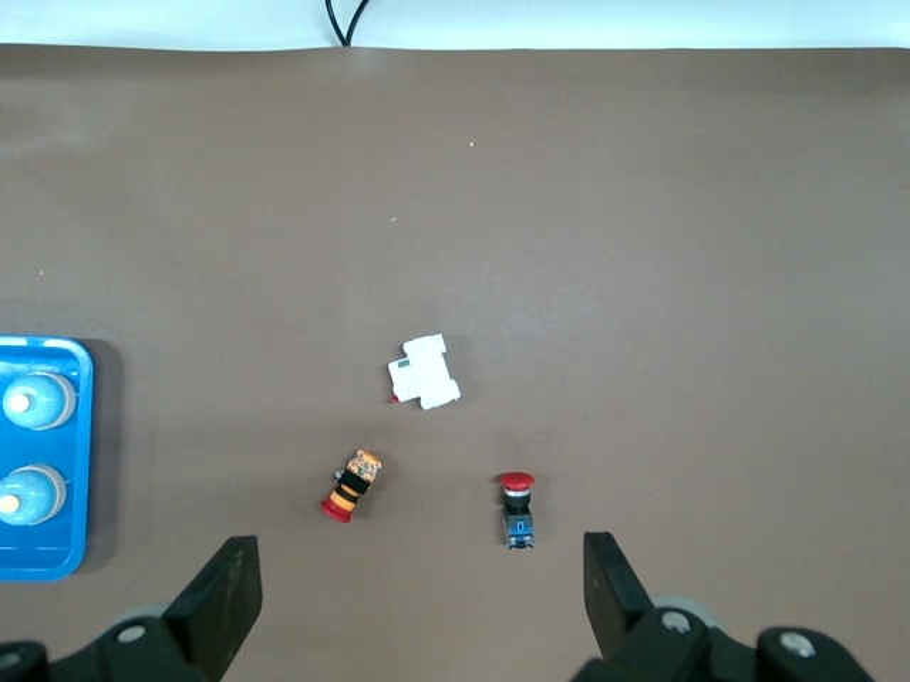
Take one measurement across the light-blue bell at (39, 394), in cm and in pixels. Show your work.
Real size: about 6.1 cm
Opposite edges: (39, 372), (39, 429)
Size in pixels = 429 - 372 = 57 px
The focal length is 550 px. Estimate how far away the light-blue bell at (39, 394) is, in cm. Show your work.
Distance from the camera = focal length * real size / size in pixels = 550 * 6.1 / 57 = 58.9 cm
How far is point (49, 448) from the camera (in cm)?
61.8
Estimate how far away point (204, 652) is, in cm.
11.6
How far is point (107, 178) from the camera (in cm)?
63.0
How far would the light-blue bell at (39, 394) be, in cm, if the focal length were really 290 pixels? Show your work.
Distance from the camera = focal length * real size / size in pixels = 290 * 6.1 / 57 = 31.0 cm
